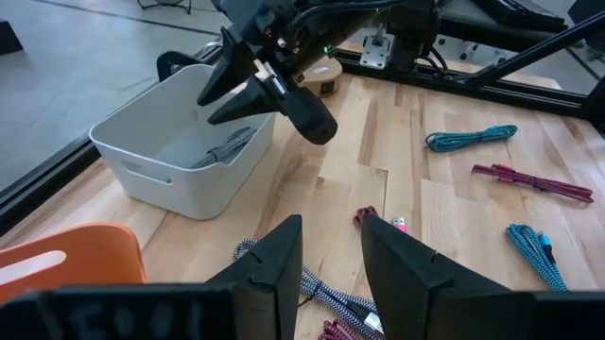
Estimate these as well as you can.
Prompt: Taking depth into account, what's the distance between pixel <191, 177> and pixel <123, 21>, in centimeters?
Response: 353.1 centimeters

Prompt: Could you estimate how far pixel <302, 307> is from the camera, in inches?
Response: 10.7 inches

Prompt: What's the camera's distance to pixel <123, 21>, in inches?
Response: 117.5 inches

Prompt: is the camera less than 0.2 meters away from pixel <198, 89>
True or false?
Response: False

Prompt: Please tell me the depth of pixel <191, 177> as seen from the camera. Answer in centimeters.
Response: 27.9 centimeters

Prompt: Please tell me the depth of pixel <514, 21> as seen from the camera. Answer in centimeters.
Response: 80.0 centimeters

